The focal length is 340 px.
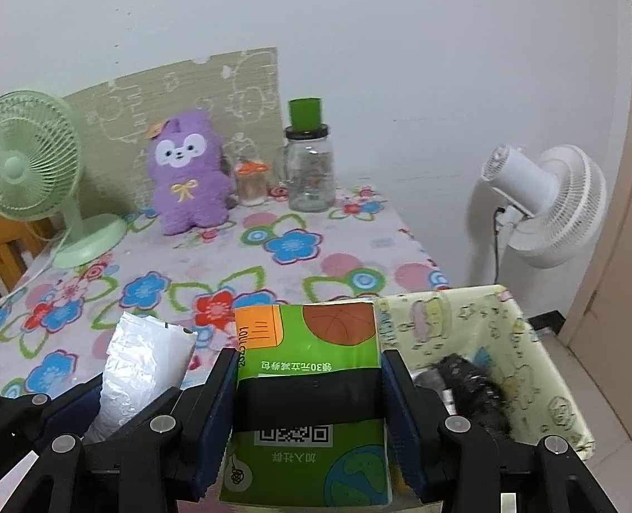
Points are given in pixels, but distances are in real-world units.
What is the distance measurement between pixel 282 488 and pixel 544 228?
0.697 metres

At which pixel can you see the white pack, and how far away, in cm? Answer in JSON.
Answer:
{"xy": [139, 357], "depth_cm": 11.9}

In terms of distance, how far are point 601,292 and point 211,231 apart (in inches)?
49.27

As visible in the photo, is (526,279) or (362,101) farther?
(526,279)

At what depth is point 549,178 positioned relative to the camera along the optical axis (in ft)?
1.896

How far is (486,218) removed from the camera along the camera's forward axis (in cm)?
82.7

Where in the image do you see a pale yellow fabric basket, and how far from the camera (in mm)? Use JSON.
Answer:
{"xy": [536, 352], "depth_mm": 188}

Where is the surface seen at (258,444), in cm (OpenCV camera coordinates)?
(-1.7, 5.6, 9.1)

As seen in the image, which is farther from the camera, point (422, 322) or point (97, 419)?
point (422, 322)

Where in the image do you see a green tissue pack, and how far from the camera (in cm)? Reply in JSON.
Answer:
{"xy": [312, 341], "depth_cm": 11.3}

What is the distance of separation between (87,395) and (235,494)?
68 mm

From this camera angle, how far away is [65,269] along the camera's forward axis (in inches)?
19.20

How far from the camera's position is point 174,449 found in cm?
6.9

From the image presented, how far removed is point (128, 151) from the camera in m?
0.589

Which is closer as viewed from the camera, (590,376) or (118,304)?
(118,304)

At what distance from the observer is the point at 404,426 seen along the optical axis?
0.081 meters

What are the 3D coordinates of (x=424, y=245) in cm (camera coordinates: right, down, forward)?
(27.1, -2.9, 83.6)

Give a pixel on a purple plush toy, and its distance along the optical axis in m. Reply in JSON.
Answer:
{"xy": [186, 174], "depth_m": 0.524}

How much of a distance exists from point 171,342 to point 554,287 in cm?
131.7

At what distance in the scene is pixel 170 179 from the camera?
1.716 feet

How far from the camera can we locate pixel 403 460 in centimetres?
7.7
